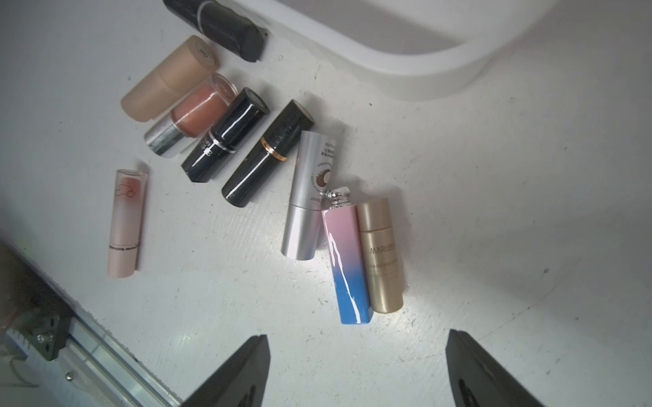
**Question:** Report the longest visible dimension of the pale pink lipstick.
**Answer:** about 9.2 cm

